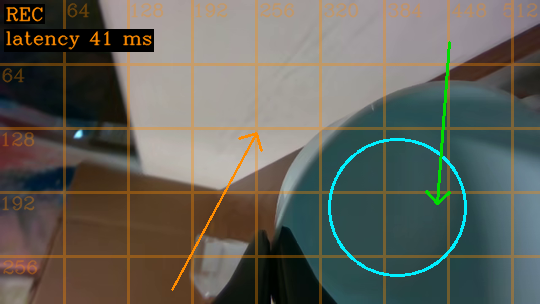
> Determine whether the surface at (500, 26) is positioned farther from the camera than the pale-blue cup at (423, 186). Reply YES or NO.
YES.
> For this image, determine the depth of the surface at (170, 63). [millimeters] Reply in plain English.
365 millimetres or so.
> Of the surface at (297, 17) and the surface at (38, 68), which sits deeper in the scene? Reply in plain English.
I'd go with the surface at (38, 68).
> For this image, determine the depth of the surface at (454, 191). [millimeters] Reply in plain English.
Its depth is about 141 millimetres.
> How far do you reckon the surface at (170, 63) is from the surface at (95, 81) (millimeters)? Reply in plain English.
1109 millimetres
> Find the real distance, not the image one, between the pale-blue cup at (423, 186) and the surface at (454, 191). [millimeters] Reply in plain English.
It's about 17 millimetres.
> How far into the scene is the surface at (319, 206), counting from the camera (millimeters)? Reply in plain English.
About 132 millimetres from the camera.
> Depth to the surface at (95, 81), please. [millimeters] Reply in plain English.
About 1239 millimetres from the camera.
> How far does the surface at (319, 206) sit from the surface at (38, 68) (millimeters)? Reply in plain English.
It comes to 1507 millimetres.
